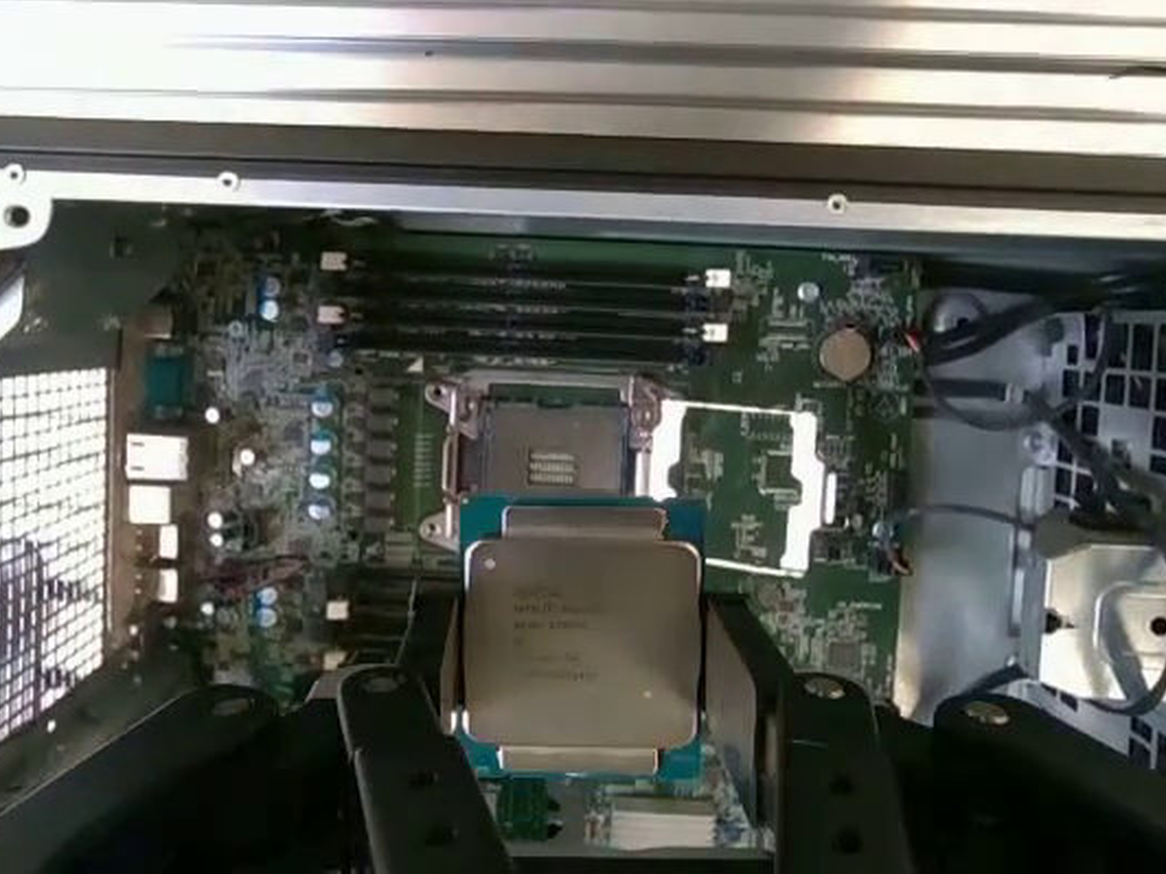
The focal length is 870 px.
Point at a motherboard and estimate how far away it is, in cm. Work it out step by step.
Location: (364, 375)
Edges: (193, 458), (906, 458)
Apparent size = 906 - 193 = 713 px
Real size ≈ 28.5 cm
Distance from the camera = focal length * real size / apparent size = 870 * 28.5 / 713 = 34.8 cm
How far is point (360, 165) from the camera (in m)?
0.197
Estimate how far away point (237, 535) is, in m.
0.352
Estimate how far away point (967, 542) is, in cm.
36.4
